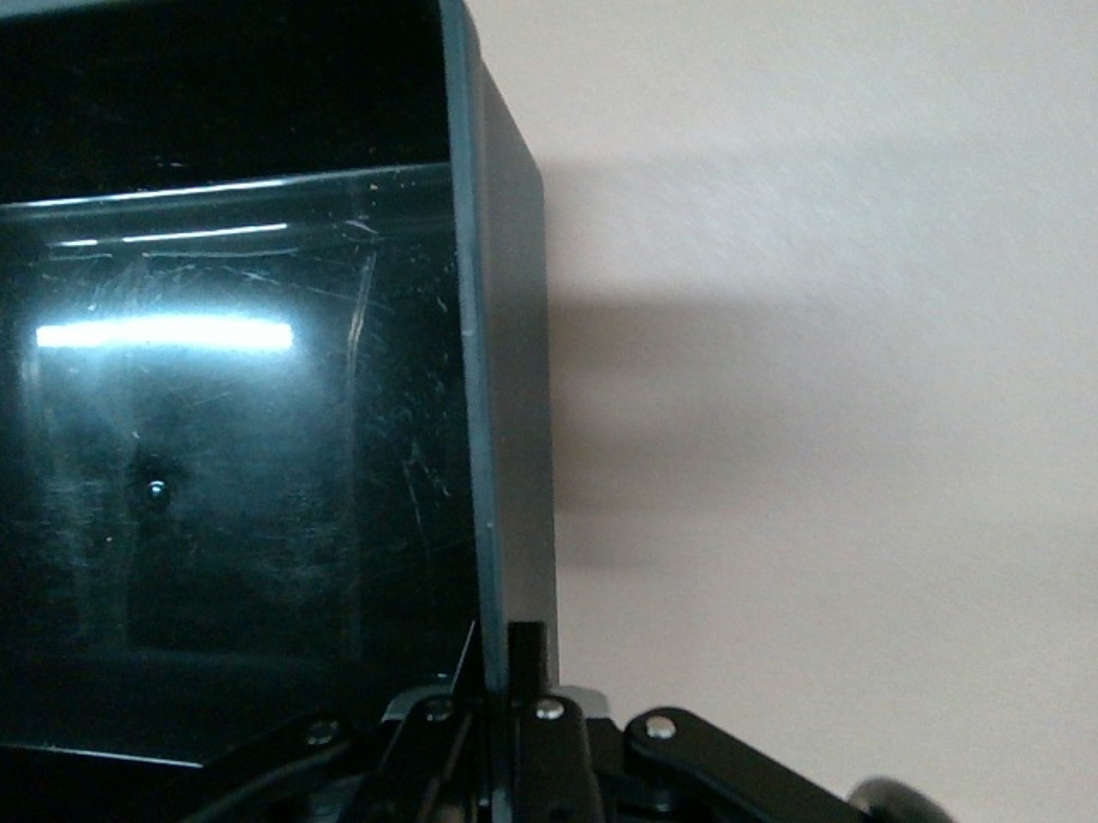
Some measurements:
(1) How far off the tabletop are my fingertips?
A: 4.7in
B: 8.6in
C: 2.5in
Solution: A
